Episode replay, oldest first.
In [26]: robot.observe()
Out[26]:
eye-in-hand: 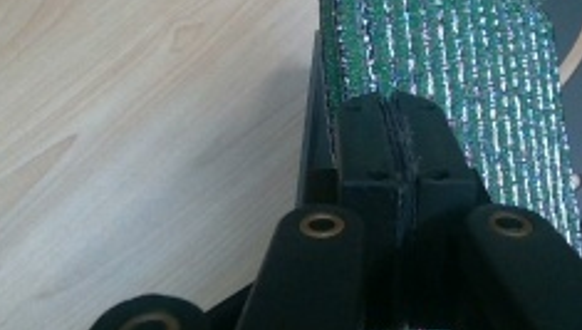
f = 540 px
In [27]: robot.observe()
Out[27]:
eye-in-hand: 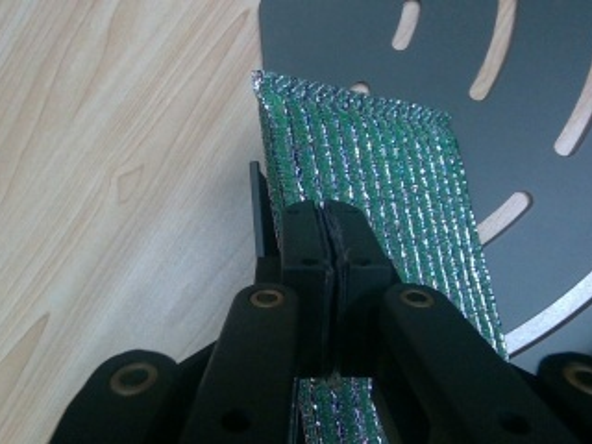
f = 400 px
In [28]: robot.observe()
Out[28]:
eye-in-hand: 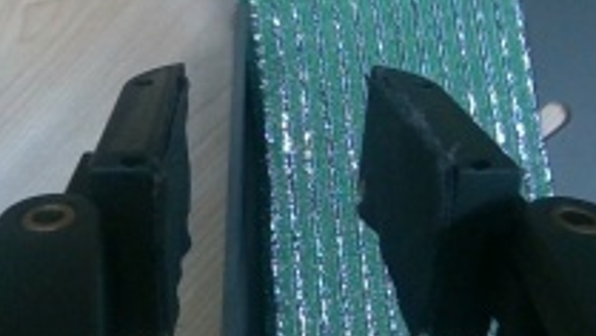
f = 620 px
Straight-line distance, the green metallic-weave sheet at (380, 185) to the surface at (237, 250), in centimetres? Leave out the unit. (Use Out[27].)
7.4
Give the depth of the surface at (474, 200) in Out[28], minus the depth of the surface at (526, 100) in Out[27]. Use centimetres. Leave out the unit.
-9.2
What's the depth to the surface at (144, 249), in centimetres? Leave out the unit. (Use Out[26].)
26.0
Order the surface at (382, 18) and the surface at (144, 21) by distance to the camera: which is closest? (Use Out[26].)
surface at (382, 18)
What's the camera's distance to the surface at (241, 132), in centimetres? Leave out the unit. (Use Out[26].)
27.0
